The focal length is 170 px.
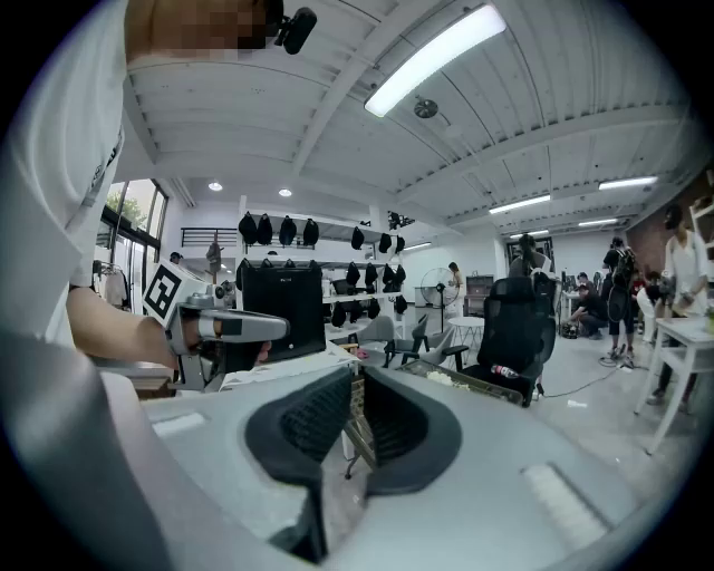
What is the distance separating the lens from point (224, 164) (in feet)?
5.633

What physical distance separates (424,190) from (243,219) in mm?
2703

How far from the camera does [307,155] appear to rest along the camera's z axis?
167.0cm

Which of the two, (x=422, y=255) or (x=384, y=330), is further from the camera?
(x=422, y=255)

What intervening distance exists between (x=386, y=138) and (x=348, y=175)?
914mm

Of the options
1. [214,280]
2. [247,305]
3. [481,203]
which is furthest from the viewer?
[481,203]

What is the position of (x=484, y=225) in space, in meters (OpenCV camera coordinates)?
(3.789, -1.752, 4.205)

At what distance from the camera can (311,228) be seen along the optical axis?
1.546 meters

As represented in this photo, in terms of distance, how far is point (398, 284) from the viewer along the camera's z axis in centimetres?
227.7

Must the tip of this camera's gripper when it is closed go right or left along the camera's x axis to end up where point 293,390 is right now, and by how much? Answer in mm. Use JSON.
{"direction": "left", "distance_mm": 23}

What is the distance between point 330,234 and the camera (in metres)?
2.164

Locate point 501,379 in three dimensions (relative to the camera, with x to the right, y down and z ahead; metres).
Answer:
(0.985, 0.662, 0.854)

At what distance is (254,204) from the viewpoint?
3.205 m

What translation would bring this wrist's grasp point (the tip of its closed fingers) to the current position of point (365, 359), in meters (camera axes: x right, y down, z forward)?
(0.070, 0.669, 1.409)

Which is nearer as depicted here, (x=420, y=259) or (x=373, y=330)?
(x=373, y=330)

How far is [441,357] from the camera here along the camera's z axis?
1107mm

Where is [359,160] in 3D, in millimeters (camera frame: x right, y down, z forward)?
(15, -1784, 2091)

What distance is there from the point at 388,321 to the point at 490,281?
429.8 cm

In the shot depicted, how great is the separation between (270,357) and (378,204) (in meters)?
2.838

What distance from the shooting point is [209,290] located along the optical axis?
19.2 cm

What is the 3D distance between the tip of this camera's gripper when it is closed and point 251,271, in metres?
0.802

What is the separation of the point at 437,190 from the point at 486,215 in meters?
1.667

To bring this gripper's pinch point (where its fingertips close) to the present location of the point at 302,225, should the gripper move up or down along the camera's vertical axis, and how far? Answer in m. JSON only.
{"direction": "up", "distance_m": 0.669}

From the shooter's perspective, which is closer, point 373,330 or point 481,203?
point 373,330

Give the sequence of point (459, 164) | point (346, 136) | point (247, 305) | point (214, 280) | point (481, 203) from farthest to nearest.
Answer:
1. point (481, 203)
2. point (459, 164)
3. point (346, 136)
4. point (214, 280)
5. point (247, 305)

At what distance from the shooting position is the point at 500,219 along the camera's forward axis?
3710 mm

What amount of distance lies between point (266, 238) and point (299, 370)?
3.788ft
